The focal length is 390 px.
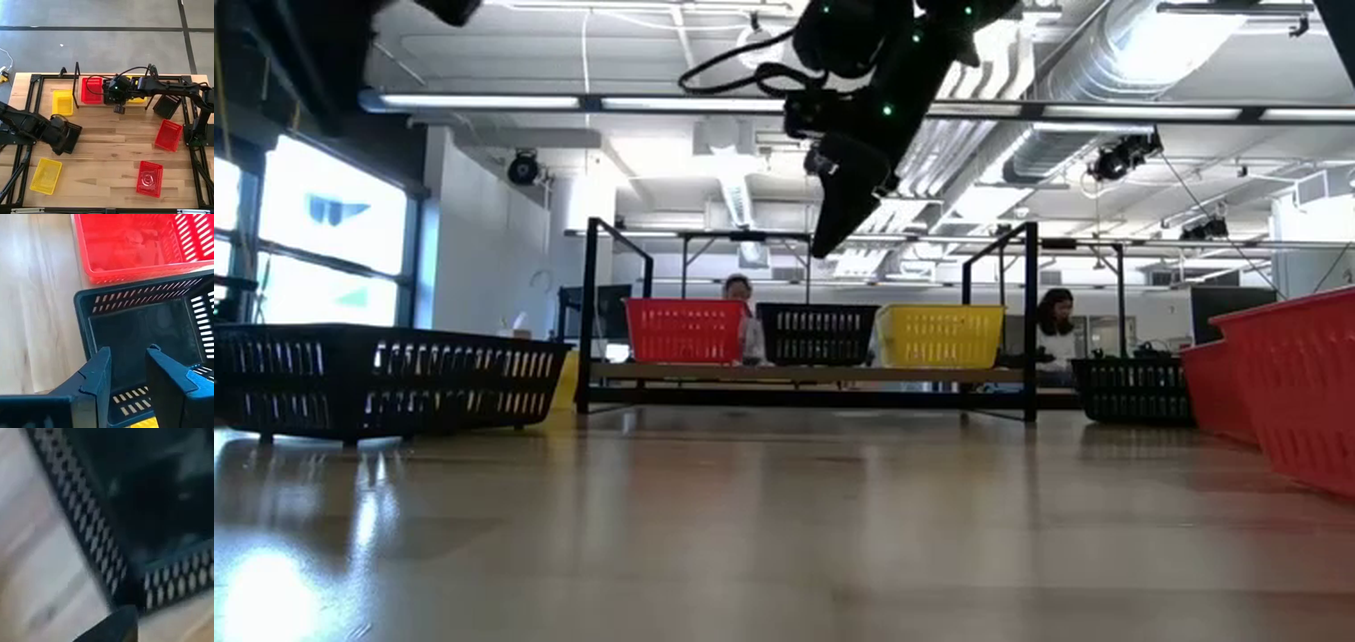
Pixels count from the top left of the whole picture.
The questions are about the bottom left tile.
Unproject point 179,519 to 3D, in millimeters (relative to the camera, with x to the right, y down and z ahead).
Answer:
(50, -11, 264)

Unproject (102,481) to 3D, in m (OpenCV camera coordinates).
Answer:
(-0.002, -0.035, 0.267)

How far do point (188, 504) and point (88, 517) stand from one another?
6.7 cm

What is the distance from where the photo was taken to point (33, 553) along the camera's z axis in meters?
0.283

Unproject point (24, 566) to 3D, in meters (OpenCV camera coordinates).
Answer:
(-0.056, 0.022, 0.285)

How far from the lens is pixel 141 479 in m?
0.264

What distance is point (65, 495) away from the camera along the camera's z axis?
24.2 centimetres

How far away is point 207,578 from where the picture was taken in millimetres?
233

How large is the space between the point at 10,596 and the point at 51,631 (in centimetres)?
3.8

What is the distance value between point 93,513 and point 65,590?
0.062 m

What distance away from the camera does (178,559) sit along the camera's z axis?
268 millimetres

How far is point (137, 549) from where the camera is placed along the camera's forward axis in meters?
0.271

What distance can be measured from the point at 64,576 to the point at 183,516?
0.093 metres

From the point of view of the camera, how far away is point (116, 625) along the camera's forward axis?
0.089 meters

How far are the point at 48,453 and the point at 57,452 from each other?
0.010 metres

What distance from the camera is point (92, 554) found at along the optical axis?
0.245 m

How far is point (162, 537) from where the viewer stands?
0.878 feet
